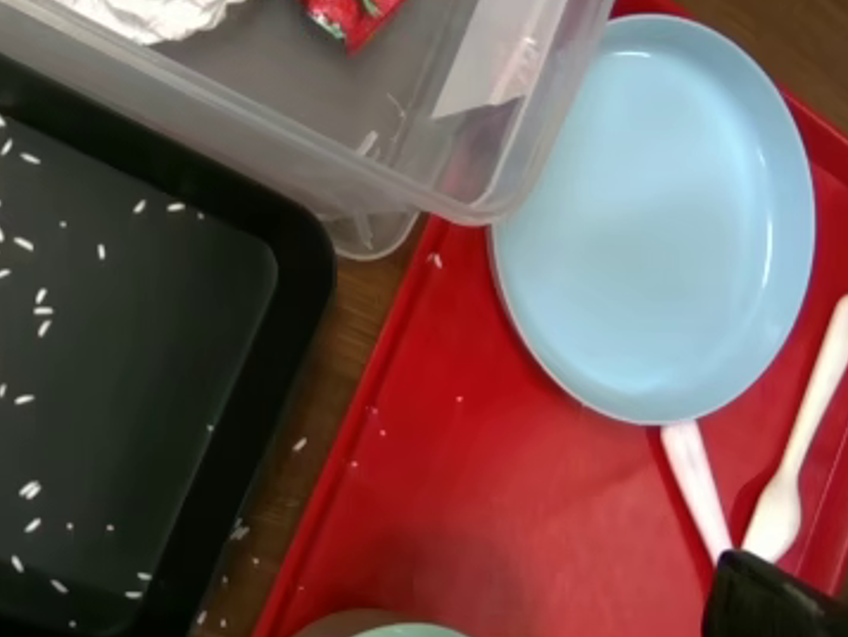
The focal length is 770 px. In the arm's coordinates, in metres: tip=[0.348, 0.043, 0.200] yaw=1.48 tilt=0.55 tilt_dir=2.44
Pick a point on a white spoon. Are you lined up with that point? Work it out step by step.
White spoon: pixel (777, 514)
Spot straight below the gripper: (154, 399)
Gap right in the image ≈ 0.314 m
Gap up in the image ≈ -0.069 m
Image right, in the arm's axes = (cos(yaw), sin(yaw)) = (cos(1.48), sin(1.48)) = (0.091, 0.996)
Image up, in the arm's axes = (-sin(yaw), cos(yaw)) = (-0.996, 0.091)
Move = gap right × image right + gap up × image up = 0.314 × (0.091, 0.996) + (-0.069) × (-0.996, 0.091) = (0.097, 0.306) m
New position = tip + move = (0.348, 0.043) + (0.097, 0.306) = (0.445, 0.349) m
Length of the move = √(0.097² + 0.306²) = 0.321 m
Lined up (within 0.02 m)? 0.321 ≥ 0.02, so no
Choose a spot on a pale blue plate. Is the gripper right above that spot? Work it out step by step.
Pale blue plate: pixel (652, 246)
Spot straight below the gripper: (154, 399)
Gap right in the image ≈ 0.232 m
Gap up in the image ≈ 0.066 m
Image right, in the arm's axes = (cos(yaw), sin(yaw)) = (cos(1.48), sin(1.48)) = (0.091, 0.996)
Image up, in the arm's axes = (-sin(yaw), cos(yaw)) = (-0.996, 0.091)
Move = gap right × image right + gap up × image up = 0.232 × (0.091, 0.996) + 0.066 × (-0.996, 0.091) = (-0.045, 0.237) m
New position = tip + move = (0.348, 0.043) + (-0.045, 0.237) = (0.303, 0.280) m
Length of the move = √((-0.045)² + 0.237²) = 0.241 m
Lined up (within 0.02 m)? 0.241 ≥ 0.02, so no
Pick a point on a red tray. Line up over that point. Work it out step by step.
Red tray: pixel (497, 526)
Spot straight below the gripper: (154, 399)
Gap right in the image ≈ 0.152 m
Gap up in the image ≈ -0.062 m
Image right, in the arm's axes = (cos(yaw), sin(yaw)) = (cos(1.48), sin(1.48)) = (0.091, 0.996)
Image up, in the arm's axes = (-sin(yaw), cos(yaw)) = (-0.996, 0.091)
Move = gap right × image right + gap up × image up = 0.152 × (0.091, 0.996) + (-0.062) × (-0.996, 0.091) = (0.076, 0.146) m
New position = tip + move = (0.348, 0.043) + (0.076, 0.146) = (0.424, 0.189) m
Length of the move = √(0.076² + 0.146²) = 0.165 m
Lined up before the move (within 0.02 m)? 0.165 ≥ 0.02, so no
